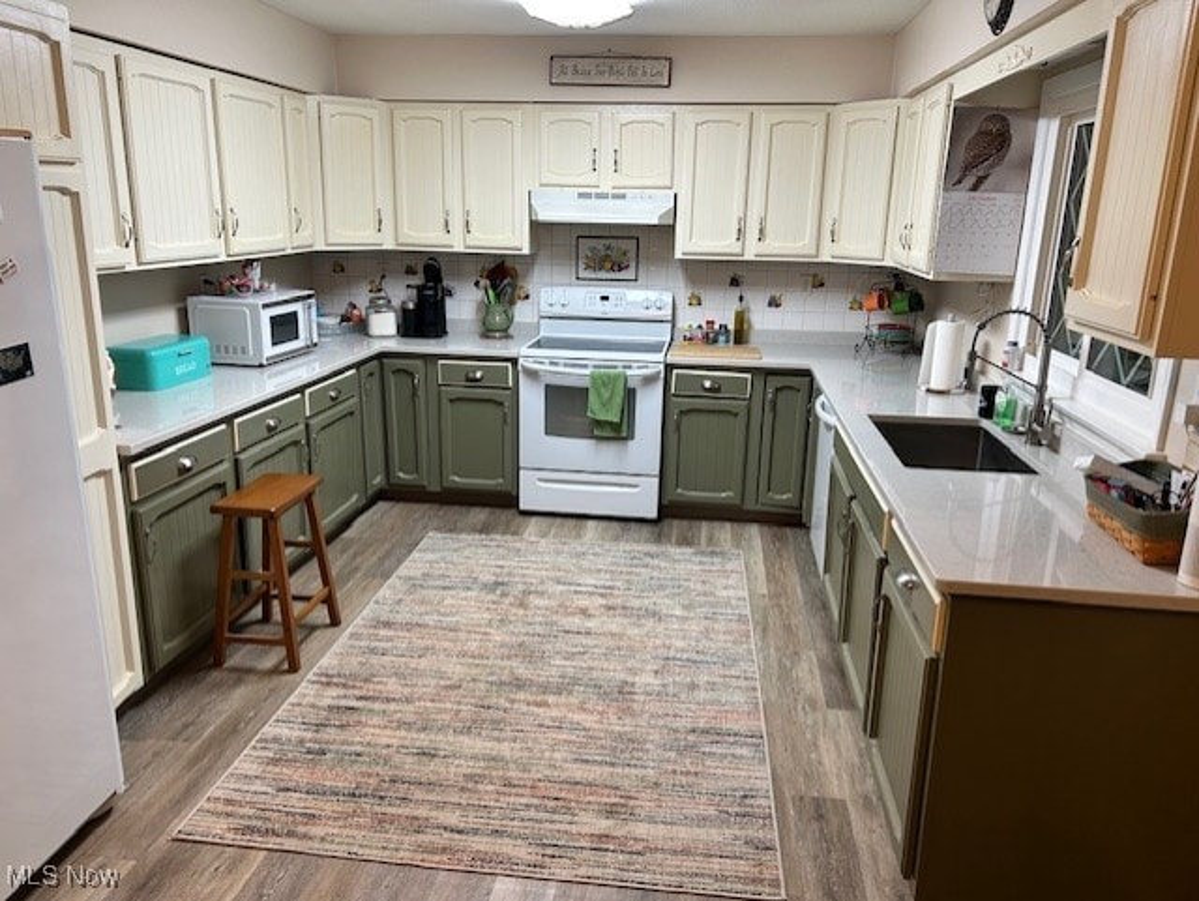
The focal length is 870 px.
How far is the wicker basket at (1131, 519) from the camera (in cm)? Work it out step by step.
Edge pixels: (1085, 511), (1189, 511)
Physical size ≈ 21.5 cm
Size in pixels = 1189 − 1085 = 104 px
Distance = focal length × physical size / size in pixels = 870 × 21.5 / 104 = 179.9 cm
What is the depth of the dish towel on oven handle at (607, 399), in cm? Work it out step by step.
Edge pixels: (607, 369), (607, 438)
Physical size ≈ 34.1 cm
Size in pixels = 438 − 369 = 69 px
Distance = focal length × physical size / size in pixels = 870 × 34.1 / 69 = 430.0 cm
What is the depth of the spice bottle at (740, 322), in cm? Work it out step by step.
Edge pixels: (741, 293), (740, 345)
Physical size ≈ 28.6 cm
Size in pixels = √((741 − 740)² + (345 − 293)²) = 52 px
Distance = focal length × physical size / size in pixels = 870 × 28.6 / 52 = 478.5 cm
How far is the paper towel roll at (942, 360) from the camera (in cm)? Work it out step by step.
Edge pixels: (949, 318), (939, 393)
Physical size ≈ 29.8 cm
Size in pixels = √((949 − 939)² + (393 − 318)²) = 76 px
Distance = focal length × physical size / size in pixels = 870 × 29.8 / 76 = 341.1 cm
